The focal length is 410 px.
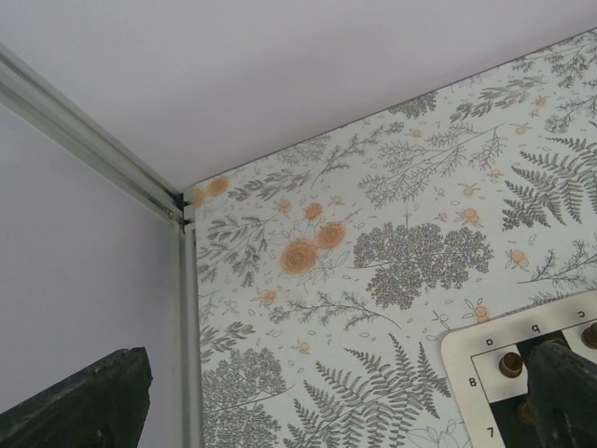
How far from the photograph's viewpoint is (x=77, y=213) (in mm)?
420

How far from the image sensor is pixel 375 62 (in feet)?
1.443

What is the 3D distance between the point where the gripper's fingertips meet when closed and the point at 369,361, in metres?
0.276

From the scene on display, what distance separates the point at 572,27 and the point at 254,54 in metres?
0.356

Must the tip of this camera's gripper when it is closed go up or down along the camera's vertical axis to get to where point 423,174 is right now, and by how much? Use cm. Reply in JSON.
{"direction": "up", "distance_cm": 8.7}

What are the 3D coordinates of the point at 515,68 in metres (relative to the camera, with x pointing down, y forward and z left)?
(-0.175, 0.435, -0.245)

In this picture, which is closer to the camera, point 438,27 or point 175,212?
point 438,27

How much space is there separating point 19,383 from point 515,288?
39.4 cm

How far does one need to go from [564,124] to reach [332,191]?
0.809ft

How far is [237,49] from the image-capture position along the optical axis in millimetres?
407

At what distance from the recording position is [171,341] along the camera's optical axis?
18.67 inches

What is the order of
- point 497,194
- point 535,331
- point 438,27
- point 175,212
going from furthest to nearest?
1. point 175,212
2. point 438,27
3. point 497,194
4. point 535,331

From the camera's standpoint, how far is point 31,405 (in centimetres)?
6.9

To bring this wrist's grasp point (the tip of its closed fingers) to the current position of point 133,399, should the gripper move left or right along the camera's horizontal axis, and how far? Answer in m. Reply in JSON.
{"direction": "left", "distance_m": 0.045}

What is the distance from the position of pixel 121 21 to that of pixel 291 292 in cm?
29.4

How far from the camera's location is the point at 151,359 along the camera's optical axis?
43.6 cm

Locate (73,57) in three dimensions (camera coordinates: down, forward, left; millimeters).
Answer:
(-155, 389, 209)

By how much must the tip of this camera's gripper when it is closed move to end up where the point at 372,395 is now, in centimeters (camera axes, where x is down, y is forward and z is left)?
(11.1, 24.3, -5.4)

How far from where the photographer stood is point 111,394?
84mm

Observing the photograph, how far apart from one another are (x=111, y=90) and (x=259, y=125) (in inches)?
6.31

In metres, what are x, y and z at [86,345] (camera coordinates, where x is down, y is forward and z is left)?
(0.108, 0.372, 0.188)

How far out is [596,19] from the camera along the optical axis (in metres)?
0.420

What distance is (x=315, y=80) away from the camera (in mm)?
449

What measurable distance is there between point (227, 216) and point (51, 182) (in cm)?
17.8

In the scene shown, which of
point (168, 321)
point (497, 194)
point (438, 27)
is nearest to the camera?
point (497, 194)

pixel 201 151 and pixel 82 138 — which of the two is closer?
pixel 82 138
